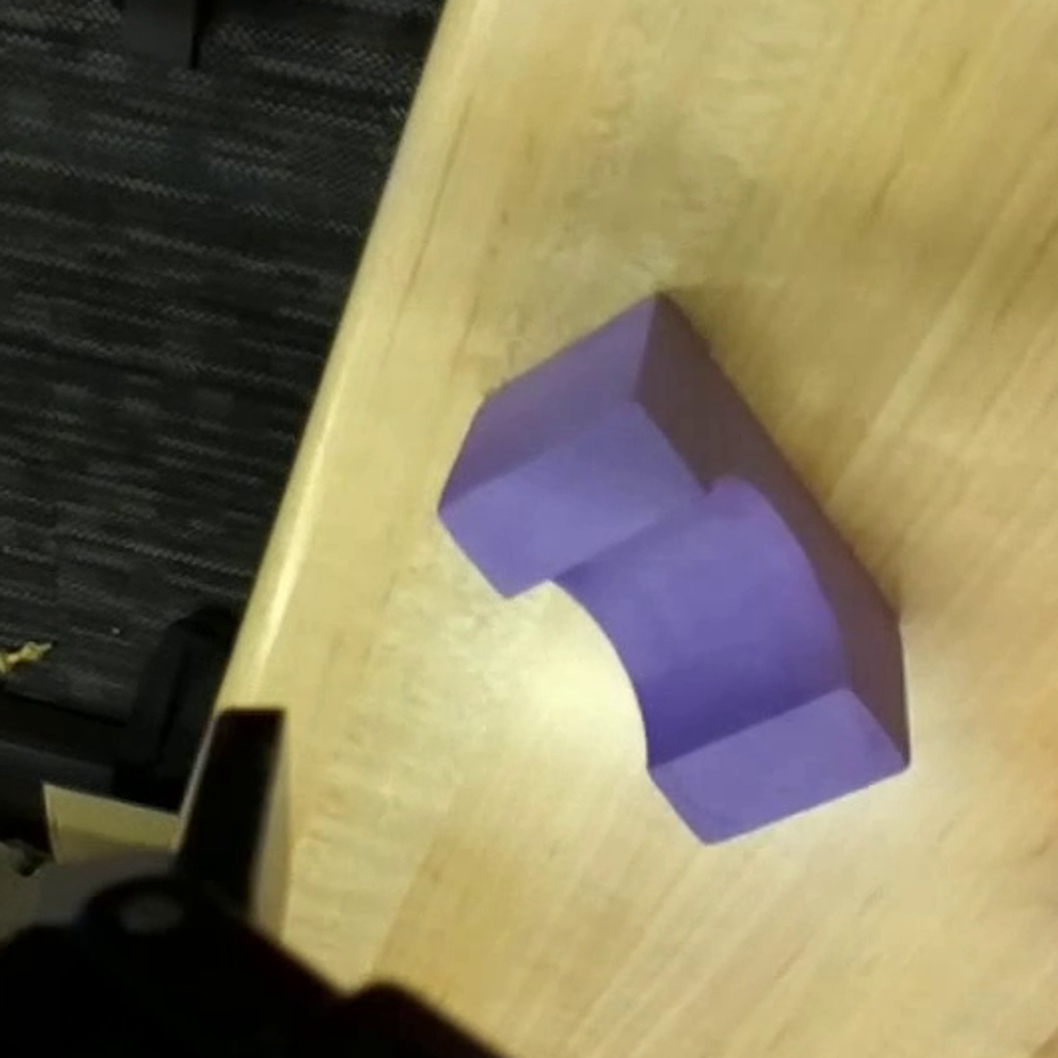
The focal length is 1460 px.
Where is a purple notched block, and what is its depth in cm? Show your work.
Pixel: (630, 497)
Edge pixels: (530, 372), (833, 797)
Size in pixels = sqrt((833 - 530)^2 + (797 - 372)^2) = 522 px
Physical size: about 8.2 cm
Distance from the camera = focal length * physical size / size in pixels = 1460 * 8.2 / 522 = 22.9 cm
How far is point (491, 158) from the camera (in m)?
0.227
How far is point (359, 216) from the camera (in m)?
1.276
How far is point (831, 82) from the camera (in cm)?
21.0
